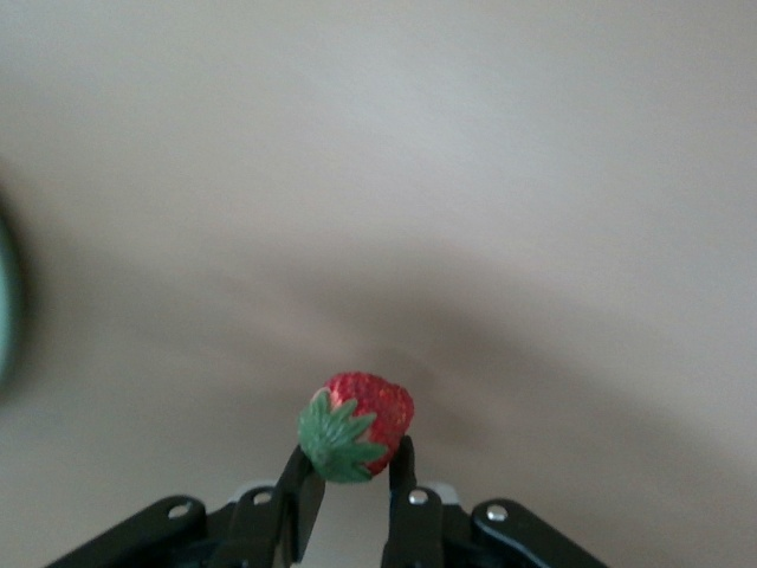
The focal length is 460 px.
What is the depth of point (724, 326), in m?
0.212
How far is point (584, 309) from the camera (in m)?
0.218
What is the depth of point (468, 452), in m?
0.238
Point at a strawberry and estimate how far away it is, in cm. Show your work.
Pixel: (353, 425)
Opposite edges: (325, 478), (376, 375)
Size in pixels = √((376 − 325)² + (478 − 375)²) = 115 px
Actual size ≈ 3.5 cm
Distance from the camera = focal length × actual size ÷ size in pixels = 460 × 3.5 ÷ 115 = 14.0 cm
